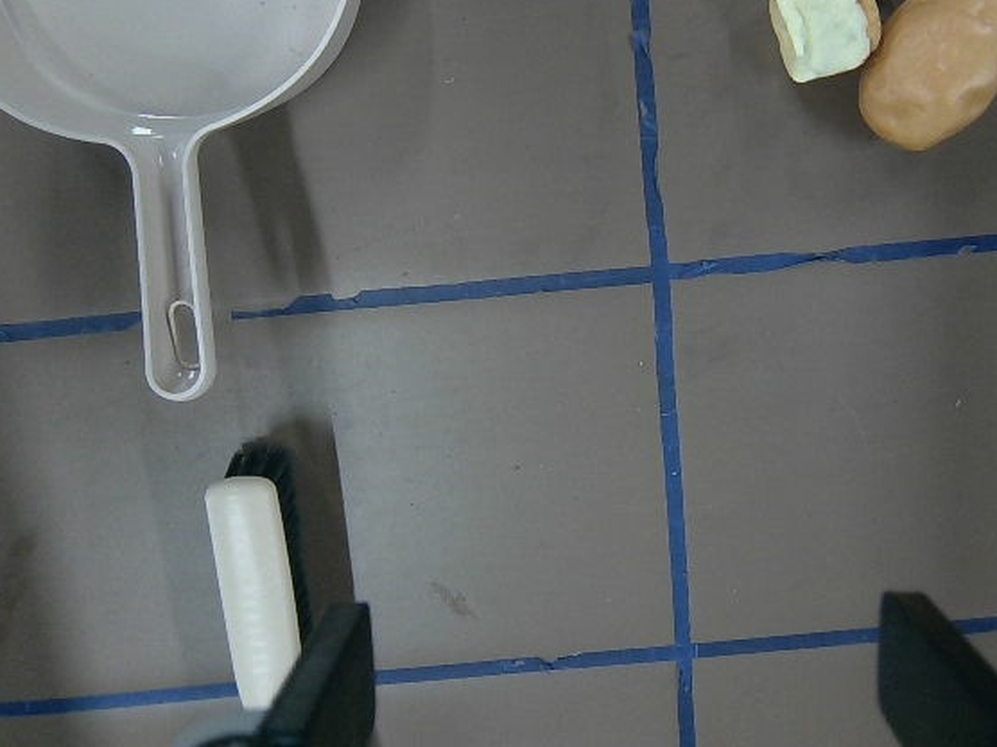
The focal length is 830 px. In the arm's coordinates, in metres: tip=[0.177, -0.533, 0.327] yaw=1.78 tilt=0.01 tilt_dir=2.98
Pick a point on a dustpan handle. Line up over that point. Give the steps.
Dustpan handle: pixel (165, 174)
Spot straight below the gripper: (577, 360)
Offset right in the picture ≈ -0.203 m
Offset up in the picture ≈ 0.108 m
Picture right, in the arm's axes = (cos(yaw), sin(yaw)) = (cos(1.78), sin(1.78)) = (-0.208, 0.978)
Picture up, in the arm's axes = (-sin(yaw), cos(yaw)) = (-0.978, -0.208)
Move = offset right × picture right + offset up × picture up = -0.203 × (-0.208, 0.978) + 0.108 × (-0.978, -0.208) = (-0.063, -0.221) m
Target = tip + move = (0.177, -0.533) + (-0.063, -0.221) = (0.114, -0.754) m
Distance to move = √((-0.063)² + (-0.221)²) = 0.230 m
Lined up before the move (within 0.02 m)? 0.230 ≥ 0.02, so no
